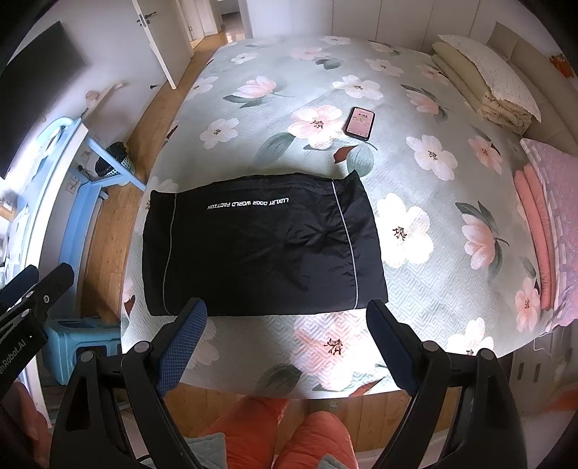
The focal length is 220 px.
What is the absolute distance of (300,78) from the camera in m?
0.746

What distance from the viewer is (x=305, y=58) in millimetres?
817

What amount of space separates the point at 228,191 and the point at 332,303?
0.319 m

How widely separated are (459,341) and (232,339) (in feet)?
1.912

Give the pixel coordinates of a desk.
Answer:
[77, 207]

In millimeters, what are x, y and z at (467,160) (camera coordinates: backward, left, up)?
(-593, -685, 304)

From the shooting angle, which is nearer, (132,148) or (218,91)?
(218,91)

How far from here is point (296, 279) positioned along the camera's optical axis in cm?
40.6

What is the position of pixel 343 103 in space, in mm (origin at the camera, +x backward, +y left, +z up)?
(-677, -203, 497)

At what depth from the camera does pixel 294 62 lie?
80.3cm

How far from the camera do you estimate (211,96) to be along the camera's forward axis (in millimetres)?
741

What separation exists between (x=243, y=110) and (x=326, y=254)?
0.603 m

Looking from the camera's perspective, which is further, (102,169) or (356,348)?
(102,169)

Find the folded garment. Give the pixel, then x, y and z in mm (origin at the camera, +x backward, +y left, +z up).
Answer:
(260, 245), at (-431, 52, -10)

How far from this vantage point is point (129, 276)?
1.724 ft

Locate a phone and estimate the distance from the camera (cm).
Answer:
[359, 123], 62.3 cm

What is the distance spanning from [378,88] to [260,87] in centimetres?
49.2

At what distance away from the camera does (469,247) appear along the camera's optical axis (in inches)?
19.36

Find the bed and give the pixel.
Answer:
[415,289]

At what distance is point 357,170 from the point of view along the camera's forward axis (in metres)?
0.577
